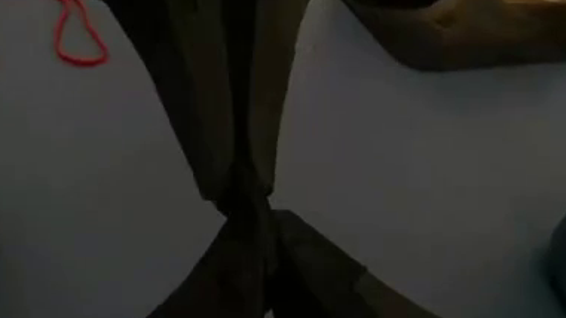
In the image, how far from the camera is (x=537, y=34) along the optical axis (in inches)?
14.56

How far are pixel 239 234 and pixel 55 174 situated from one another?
14.9 centimetres

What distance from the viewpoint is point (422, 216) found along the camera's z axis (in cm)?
25.2

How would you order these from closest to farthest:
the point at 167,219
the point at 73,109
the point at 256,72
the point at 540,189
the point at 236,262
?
the point at 236,262 < the point at 256,72 < the point at 167,219 < the point at 73,109 < the point at 540,189

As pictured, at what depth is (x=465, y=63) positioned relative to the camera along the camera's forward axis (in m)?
0.361

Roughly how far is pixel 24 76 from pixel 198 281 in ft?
0.727

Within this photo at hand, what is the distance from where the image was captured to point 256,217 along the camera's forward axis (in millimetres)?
99

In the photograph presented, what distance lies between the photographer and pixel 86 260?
18.3 centimetres

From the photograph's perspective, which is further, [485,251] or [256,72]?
[485,251]

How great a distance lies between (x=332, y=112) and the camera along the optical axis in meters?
0.289

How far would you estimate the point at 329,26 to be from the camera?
36.1cm

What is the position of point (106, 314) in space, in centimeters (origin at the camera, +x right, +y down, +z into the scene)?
(-6.5, 5.7, 17.2)

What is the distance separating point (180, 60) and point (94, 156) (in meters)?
0.134

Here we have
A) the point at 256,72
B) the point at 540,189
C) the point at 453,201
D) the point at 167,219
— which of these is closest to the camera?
the point at 256,72

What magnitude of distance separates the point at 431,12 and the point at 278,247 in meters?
0.299

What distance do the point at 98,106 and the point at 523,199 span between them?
23.5cm

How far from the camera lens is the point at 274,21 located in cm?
11.2

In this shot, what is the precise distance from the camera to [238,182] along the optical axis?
4.29 inches

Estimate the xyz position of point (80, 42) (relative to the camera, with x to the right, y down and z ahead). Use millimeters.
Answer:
(-121, -70, 273)

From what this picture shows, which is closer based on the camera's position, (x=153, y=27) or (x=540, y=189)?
(x=153, y=27)

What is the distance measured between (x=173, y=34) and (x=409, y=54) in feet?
0.891

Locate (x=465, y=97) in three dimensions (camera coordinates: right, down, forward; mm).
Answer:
(120, -41, 339)

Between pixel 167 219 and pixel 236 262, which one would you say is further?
pixel 167 219
